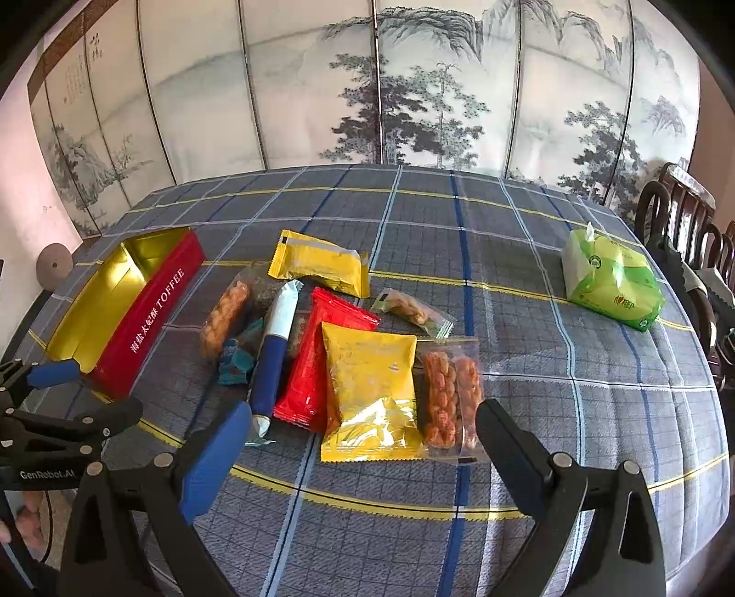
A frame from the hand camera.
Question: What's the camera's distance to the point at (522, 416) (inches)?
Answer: about 7.1 in

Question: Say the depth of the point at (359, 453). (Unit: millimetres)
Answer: about 159 mm

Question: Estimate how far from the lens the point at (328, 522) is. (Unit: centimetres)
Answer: about 14.5 cm

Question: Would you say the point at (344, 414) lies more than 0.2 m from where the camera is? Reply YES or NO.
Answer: NO

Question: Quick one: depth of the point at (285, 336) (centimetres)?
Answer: about 19.2 cm

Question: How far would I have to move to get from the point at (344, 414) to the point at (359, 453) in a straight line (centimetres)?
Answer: about 2.7 cm

